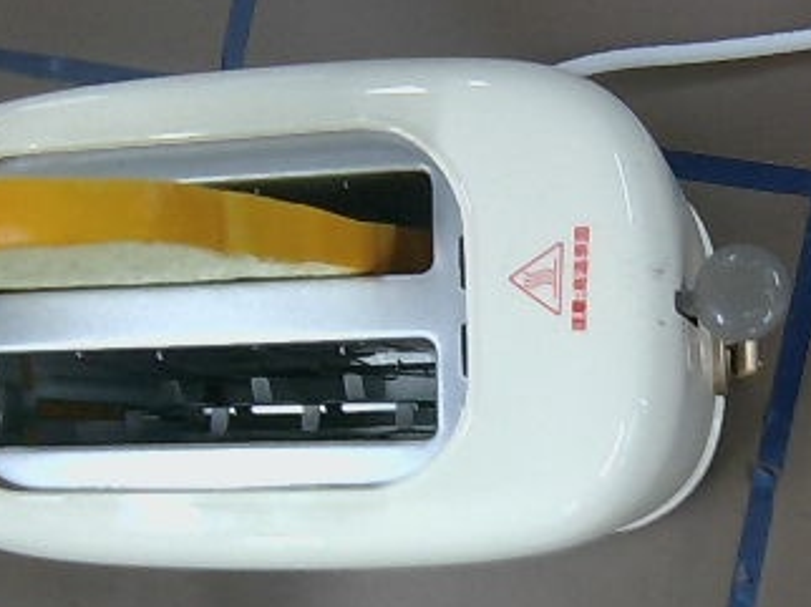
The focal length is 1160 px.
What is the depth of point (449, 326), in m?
0.291
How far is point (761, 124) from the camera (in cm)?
43.0
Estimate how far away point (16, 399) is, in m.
0.326
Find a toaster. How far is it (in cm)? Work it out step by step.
Pixel: (504, 399)
Opposite edges: (290, 68), (315, 568)
Span in the image = √((315 − 290)² + (568 − 68)²) = 501 px
True span ≈ 12.8 cm
Depth = focal length × true span ÷ span in the image = 1160 × 12.8 ÷ 501 = 29.6 cm
